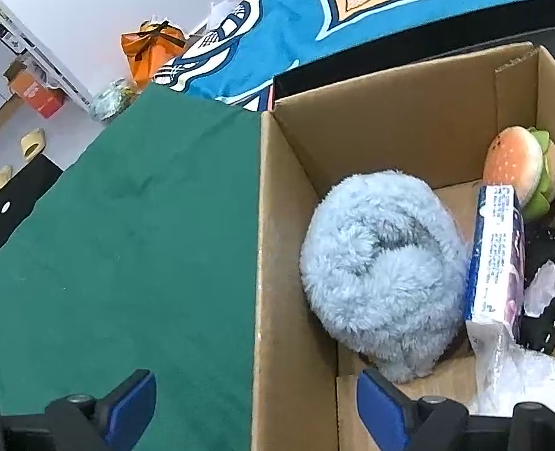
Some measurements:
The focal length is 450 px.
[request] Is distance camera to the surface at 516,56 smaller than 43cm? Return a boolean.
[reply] true
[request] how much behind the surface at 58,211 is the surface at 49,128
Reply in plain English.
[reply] by 129.3cm
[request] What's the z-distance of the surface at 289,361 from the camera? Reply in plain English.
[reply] That's 17.3cm.
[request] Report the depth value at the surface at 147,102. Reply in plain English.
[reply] It's roughly 52.5cm from the lens.
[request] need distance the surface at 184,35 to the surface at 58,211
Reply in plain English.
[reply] Straight line: 112.7cm.
